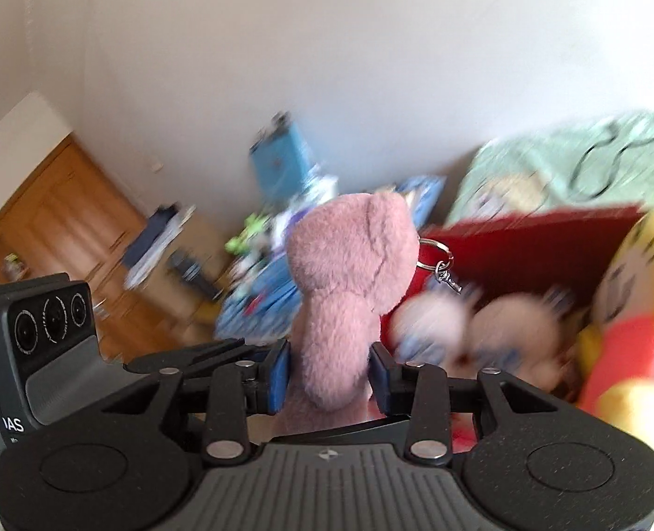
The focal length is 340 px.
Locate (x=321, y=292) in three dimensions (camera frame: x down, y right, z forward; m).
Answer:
(0.010, -0.002, 0.126)

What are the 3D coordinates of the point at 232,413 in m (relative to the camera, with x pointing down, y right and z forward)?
(0.031, -0.020, 0.067)

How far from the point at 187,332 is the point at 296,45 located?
97.6cm

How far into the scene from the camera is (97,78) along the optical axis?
1168 millimetres

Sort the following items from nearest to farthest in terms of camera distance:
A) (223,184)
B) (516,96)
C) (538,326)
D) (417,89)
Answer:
(538,326)
(516,96)
(417,89)
(223,184)

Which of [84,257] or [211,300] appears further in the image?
[84,257]

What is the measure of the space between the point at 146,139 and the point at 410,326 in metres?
1.538

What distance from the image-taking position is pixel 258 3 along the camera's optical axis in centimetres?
62.0

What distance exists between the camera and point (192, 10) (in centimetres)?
69.5

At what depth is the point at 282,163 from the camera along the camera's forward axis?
90.8 cm

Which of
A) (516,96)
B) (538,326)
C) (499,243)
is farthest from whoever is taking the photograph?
(516,96)

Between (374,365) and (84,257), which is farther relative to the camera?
(84,257)

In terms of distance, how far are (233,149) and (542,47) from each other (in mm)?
960

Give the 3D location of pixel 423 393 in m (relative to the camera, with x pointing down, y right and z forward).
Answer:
(0.030, 0.023, 0.077)

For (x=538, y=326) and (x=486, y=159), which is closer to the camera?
(x=538, y=326)

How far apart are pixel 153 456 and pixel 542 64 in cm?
68.0

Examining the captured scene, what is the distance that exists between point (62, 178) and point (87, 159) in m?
0.231

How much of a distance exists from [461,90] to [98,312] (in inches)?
94.68

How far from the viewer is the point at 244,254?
101.5cm

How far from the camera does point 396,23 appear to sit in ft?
1.751

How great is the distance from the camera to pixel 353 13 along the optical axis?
0.556 meters

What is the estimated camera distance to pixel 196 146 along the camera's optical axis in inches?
47.51

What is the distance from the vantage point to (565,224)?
0.240m
